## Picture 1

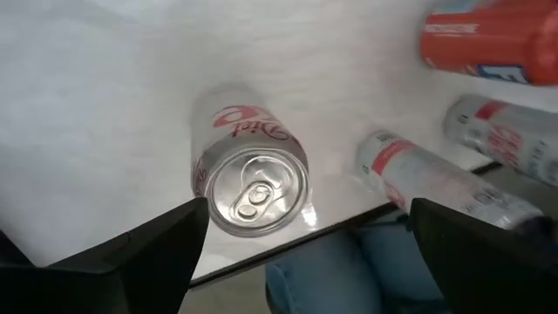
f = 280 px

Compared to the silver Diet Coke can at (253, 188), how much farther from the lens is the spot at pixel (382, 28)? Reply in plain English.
by 11.8cm
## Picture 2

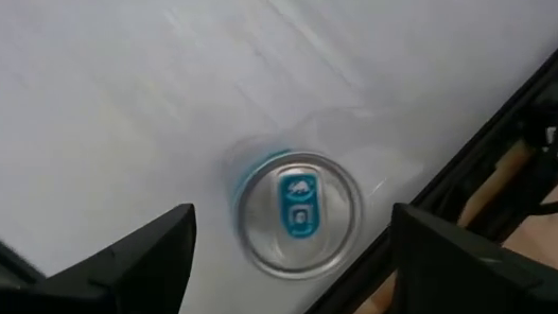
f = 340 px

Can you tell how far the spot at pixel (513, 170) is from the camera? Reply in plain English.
Maybe 28.7cm.
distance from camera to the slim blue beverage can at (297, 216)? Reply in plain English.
13.9cm or so.
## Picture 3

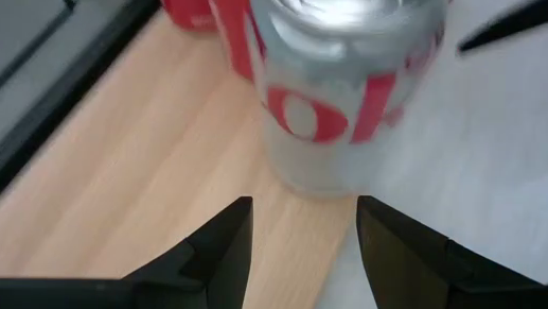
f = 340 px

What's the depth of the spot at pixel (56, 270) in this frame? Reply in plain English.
Its depth is about 18.6cm.
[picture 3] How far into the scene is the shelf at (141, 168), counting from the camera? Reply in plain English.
About 20.9cm from the camera.
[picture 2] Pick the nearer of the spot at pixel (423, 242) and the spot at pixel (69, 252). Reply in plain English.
Looks like the spot at pixel (423, 242).
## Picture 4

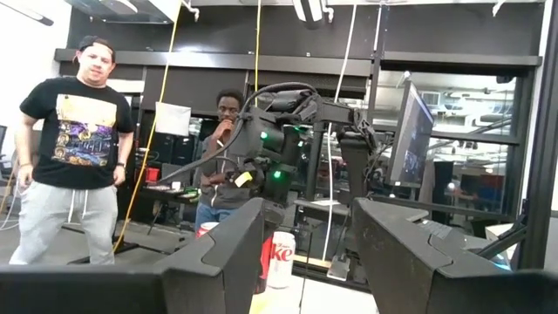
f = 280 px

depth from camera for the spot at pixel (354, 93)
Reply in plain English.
The camera is 324.6cm from the spot at pixel (354, 93).
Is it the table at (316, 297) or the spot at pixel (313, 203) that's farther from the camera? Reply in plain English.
The spot at pixel (313, 203) is farther.
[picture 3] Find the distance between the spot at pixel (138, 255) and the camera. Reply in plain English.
The camera is 18.6cm from the spot at pixel (138, 255).
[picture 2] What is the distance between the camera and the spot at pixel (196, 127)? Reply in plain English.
Its depth is about 26.0cm.
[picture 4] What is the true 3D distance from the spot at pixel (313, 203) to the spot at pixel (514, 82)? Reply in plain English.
Straight line: 298.5cm.
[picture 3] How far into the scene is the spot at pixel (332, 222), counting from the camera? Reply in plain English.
Approximately 18.7cm.
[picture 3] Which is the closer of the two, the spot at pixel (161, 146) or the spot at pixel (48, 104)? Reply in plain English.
The spot at pixel (161, 146), I think.
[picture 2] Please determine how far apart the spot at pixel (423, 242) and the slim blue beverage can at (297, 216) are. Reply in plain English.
About 5.6cm, straight-line.
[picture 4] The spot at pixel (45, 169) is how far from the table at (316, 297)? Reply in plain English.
Just about 165.7cm.
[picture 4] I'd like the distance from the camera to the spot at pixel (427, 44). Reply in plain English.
It's 298.0cm away.
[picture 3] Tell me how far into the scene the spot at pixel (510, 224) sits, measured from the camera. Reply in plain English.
The spot at pixel (510, 224) sits about 22.3cm away.
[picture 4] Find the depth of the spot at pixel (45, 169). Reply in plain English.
Looks like 153.0cm.
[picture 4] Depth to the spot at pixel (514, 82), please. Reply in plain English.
Roughly 291.4cm.
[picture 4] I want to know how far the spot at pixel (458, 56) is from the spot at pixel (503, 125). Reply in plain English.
Estimated: 89.1cm.
